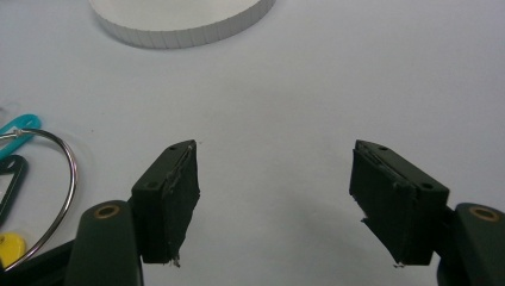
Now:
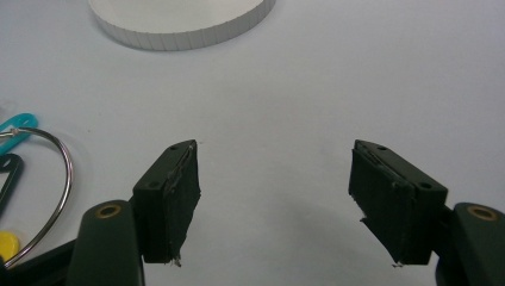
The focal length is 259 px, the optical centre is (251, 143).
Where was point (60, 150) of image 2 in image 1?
[63, 151]
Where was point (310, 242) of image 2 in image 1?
[317, 240]
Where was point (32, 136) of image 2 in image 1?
[36, 137]
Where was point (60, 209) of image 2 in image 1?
[65, 210]
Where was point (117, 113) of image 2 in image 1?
[120, 113]
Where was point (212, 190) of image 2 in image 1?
[217, 188]
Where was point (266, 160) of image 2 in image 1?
[271, 157]
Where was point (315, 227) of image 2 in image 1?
[321, 224]
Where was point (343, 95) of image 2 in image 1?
[348, 91]
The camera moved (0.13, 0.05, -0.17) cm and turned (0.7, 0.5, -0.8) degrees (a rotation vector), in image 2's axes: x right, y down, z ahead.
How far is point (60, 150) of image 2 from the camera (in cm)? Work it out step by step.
Same point in image 1: (63, 151)
Lens distortion: small
Without the rotation = (63, 151) rotated by (-0.7, -0.5, 0.8) degrees = (59, 152)
Disparity in y = 152 - 150 = 2 px, too small to triangulate
Estimated depth: about 15.5 cm
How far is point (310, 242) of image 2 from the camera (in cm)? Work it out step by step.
Same point in image 1: (317, 240)
Lens distortion: small
Without the rotation = (317, 240) rotated by (-0.7, -0.5, 0.8) degrees = (314, 244)
Disparity in x = 314 - 310 = 4 px, too small to triangulate
Estimated depth: about 12.5 cm
